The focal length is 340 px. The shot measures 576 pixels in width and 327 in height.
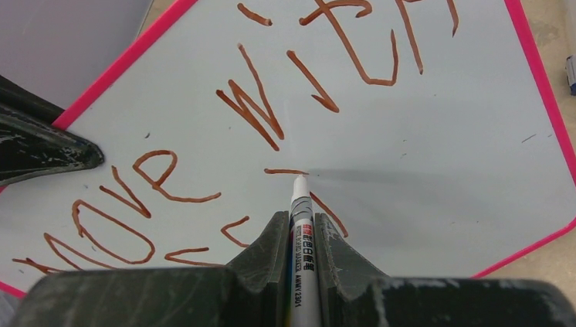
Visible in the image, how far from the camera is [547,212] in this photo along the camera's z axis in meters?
0.22

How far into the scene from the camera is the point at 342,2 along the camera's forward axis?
15.1 centimetres

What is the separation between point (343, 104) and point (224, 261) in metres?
0.14

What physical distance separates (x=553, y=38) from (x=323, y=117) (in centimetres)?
25.4

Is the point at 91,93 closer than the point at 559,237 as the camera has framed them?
Yes

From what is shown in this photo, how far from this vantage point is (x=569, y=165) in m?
0.20

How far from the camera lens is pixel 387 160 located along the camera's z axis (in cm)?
19.4

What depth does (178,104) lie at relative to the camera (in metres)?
0.17

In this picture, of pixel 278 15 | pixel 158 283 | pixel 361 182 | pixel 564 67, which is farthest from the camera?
pixel 564 67

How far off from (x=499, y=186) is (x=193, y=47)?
19.9cm

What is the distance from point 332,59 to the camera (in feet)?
0.54

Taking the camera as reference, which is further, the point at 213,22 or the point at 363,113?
the point at 363,113

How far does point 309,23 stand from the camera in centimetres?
15.6

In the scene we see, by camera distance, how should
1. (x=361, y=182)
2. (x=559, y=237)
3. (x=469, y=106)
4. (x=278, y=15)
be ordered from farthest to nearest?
1. (x=559, y=237)
2. (x=361, y=182)
3. (x=469, y=106)
4. (x=278, y=15)

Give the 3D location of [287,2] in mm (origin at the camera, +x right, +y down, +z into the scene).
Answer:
(0, -73, 152)

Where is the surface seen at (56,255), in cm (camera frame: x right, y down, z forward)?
(-14.8, 5.9, 22.2)

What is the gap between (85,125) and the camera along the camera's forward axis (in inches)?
6.99

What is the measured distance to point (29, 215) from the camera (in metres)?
0.20

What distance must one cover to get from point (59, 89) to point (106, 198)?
19.72 inches

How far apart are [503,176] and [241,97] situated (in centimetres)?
16.8

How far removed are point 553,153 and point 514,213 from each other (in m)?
0.05

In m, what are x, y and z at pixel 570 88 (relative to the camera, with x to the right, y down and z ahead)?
(0.232, -0.061, 0.258)

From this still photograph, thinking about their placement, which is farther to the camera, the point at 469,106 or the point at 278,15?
the point at 469,106
